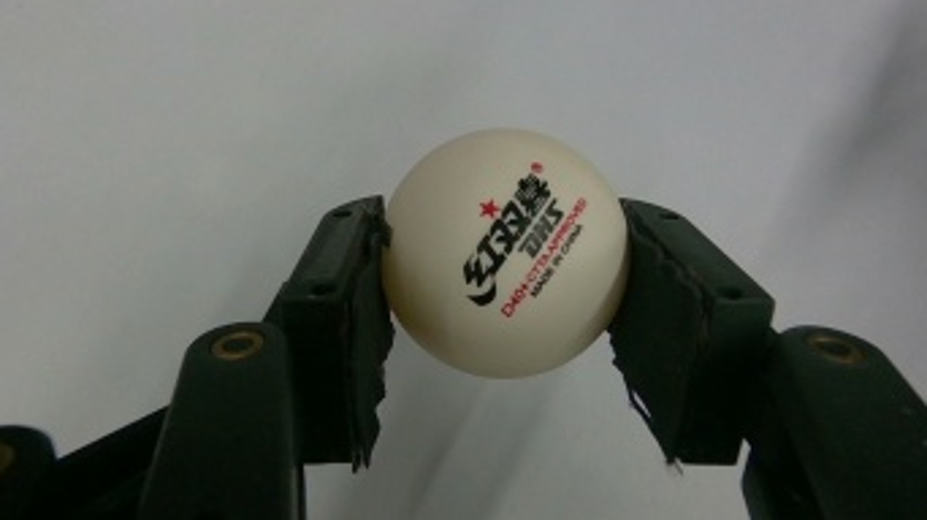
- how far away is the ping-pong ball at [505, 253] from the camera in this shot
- It's roughly 71 mm from the lens.
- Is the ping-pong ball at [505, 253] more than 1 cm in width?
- Yes.
